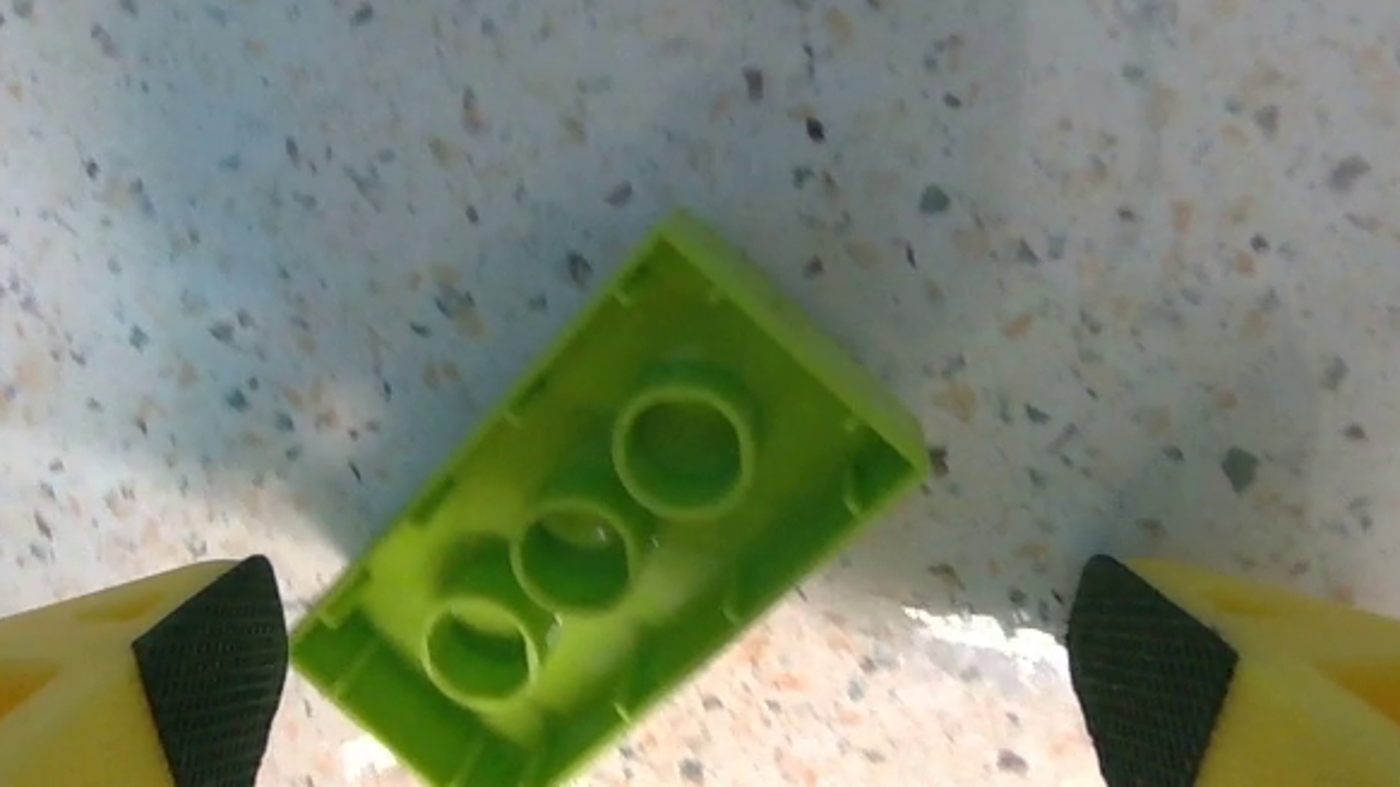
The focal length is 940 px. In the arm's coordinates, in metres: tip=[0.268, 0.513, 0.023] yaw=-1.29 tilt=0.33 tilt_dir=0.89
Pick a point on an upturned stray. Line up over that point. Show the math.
Upturned stray: at (611, 550)
Spot straight below the gripper: (675, 607)
Offset right in the picture ≈ -0.007 m
Offset up in the picture ≈ 0.004 m
Picture right, in the arm's axes = (cos(yaw), sin(yaw)) = (cos(-1.29), sin(-1.29)) = (0.277, -0.961)
Picture up, in the arm's axes = (-sin(yaw), cos(yaw)) = (0.961, 0.277)
Move = offset right · picture right + offset up · picture up = -0.007 · (0.277, -0.961) + 0.004 · (0.961, 0.277) = (0.002, 0.008) m
Target = tip + move = (0.268, 0.513) + (0.002, 0.008) = (0.270, 0.521) m
Length of the move = √(0.002² + 0.008²) = 0.008 m
Lined up already (within 0.02 m)? 0.008 < 0.02, so yes
